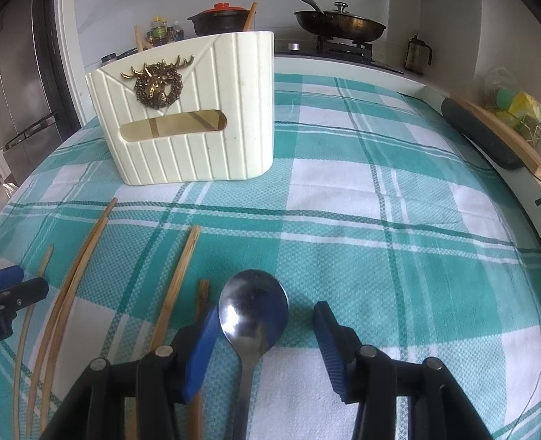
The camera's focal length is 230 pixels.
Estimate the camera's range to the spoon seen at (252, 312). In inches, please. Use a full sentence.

The spoon seen at (252, 312) sits 4.2 in from the camera.

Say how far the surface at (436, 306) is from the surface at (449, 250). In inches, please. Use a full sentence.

The Euclidean distance from the surface at (436, 306) to the surface at (449, 250) measures 2.3 in.

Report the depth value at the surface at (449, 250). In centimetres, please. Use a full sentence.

Seen from the camera, the surface at (449, 250) lies at a depth of 14.8 cm.

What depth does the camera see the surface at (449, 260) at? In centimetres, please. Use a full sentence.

Looking through the camera, the surface at (449, 260) is about 14.2 cm away.

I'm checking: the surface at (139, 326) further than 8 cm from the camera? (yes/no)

Yes.

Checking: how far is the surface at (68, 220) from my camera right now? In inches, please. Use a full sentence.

In camera coordinates, the surface at (68, 220) has a depth of 7.0 in.

